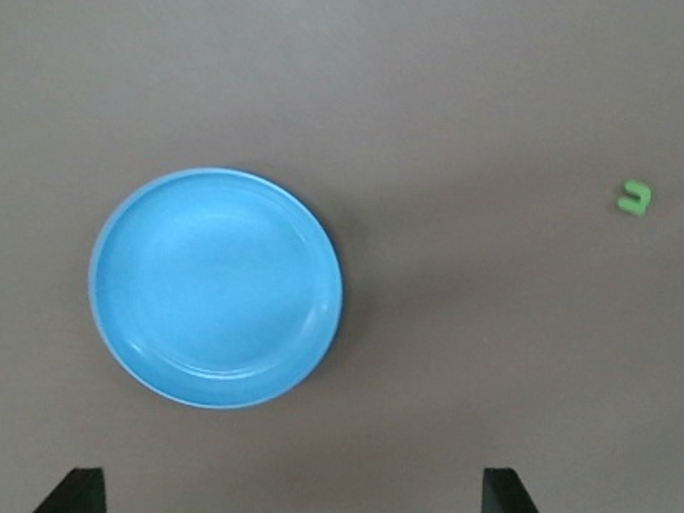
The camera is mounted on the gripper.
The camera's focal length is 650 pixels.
Q: Does the blue plate seen at (215, 272) fit in 0.1 metres of space side to side? (Y/N)
A: N.
Q: depth of the blue plate seen at (215, 272)
A: 0.523 metres.
